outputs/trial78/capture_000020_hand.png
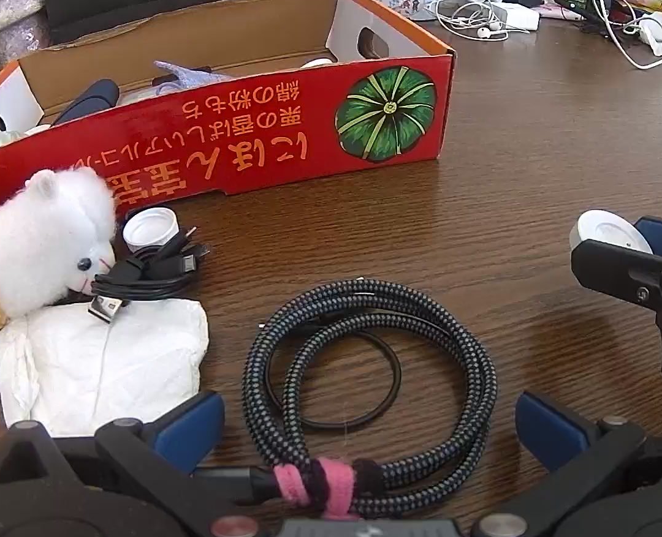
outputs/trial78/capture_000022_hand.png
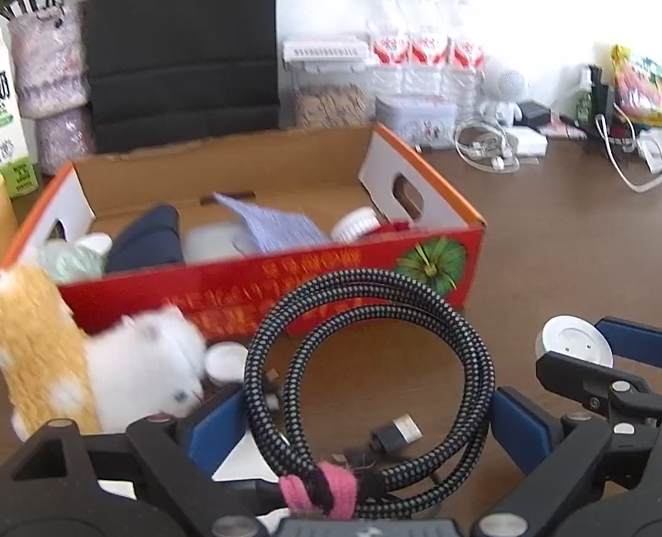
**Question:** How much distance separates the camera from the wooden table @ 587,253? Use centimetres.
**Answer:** 39.5

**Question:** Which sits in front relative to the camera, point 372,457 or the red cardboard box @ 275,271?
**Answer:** point 372,457

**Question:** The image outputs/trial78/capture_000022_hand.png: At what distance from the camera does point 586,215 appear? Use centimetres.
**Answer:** 46.5

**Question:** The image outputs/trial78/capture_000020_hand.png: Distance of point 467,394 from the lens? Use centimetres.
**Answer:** 15.0

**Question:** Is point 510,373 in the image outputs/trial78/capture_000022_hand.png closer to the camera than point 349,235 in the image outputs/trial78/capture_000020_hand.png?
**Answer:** No

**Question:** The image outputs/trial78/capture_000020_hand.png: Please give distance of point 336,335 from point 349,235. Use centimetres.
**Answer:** 6.6

